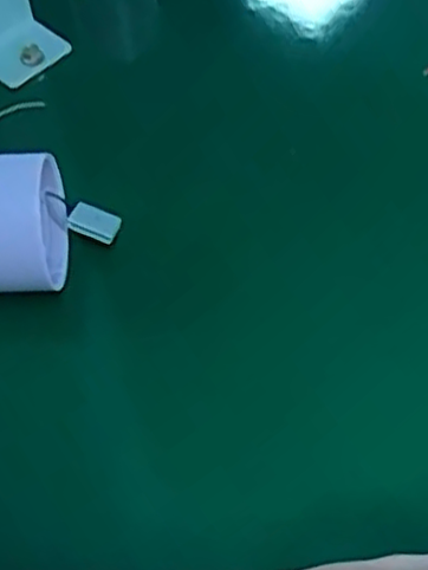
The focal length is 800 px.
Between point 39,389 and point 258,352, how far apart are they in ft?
0.66

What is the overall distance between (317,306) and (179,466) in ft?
0.58

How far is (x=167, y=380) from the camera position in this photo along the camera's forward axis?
0.63 m

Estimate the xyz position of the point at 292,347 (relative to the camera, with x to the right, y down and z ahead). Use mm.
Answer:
(68, 54, 689)

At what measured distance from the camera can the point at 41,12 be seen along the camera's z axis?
1.523ft

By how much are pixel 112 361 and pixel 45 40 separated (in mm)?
239

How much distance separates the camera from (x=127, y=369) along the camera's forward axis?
600mm

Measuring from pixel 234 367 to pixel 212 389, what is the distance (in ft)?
0.09

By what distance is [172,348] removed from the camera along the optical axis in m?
0.62

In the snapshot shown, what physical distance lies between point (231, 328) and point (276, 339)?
4.4 cm

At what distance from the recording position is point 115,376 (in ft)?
1.98

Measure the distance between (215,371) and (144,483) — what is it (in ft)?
0.35

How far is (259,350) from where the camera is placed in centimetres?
66.8

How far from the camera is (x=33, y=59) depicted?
0.42 m

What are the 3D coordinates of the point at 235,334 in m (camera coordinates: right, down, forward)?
(0.018, 0.041, 0.657)

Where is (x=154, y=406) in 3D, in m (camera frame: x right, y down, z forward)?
(-0.047, 0.096, 0.623)

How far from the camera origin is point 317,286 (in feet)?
2.23

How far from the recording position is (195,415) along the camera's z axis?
0.66 meters
